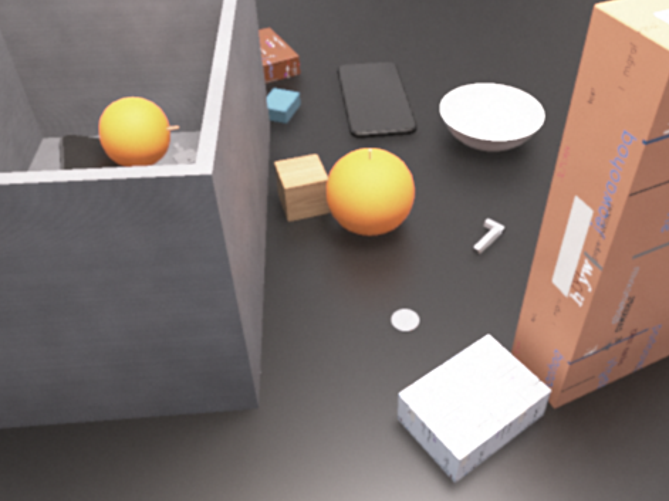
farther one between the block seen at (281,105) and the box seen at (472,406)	The block
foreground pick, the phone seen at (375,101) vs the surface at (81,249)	The surface at (81,249)
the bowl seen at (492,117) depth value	30.3 inches
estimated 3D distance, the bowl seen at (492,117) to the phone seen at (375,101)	5.5 inches
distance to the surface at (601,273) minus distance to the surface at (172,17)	-11.2 inches
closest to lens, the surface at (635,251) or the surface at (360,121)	The surface at (635,251)
